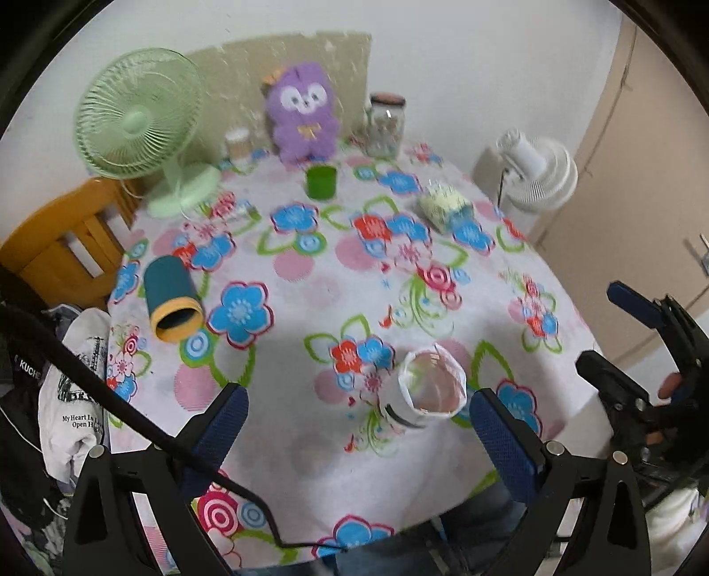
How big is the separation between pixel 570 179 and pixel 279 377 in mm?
892

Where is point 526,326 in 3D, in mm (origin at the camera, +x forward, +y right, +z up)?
(327, 237, -25)

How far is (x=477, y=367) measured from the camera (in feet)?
0.964

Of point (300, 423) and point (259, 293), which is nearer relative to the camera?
point (300, 423)

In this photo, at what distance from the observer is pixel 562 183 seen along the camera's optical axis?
0.562 m

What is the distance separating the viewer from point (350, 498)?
0.213 m

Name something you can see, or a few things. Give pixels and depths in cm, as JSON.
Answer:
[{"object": "teal tube", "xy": [173, 301], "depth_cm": 24.8}, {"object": "tabletop", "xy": [289, 354], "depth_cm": 28.9}, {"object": "small green cup", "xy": [322, 182], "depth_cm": 39.9}]

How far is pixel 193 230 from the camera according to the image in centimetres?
38.3

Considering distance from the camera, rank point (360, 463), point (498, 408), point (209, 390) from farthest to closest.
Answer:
1. point (209, 390)
2. point (360, 463)
3. point (498, 408)

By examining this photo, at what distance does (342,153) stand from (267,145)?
0.602 ft

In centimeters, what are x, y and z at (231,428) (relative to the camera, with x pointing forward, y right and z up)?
(9.1, -4.9, -4.7)

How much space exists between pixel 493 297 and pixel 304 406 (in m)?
0.285

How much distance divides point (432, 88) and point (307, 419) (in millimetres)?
782

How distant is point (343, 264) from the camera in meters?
0.359

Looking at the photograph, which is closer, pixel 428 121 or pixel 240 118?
pixel 240 118

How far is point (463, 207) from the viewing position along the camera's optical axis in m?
0.362

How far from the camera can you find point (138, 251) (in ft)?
1.161

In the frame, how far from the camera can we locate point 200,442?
6.8 cm
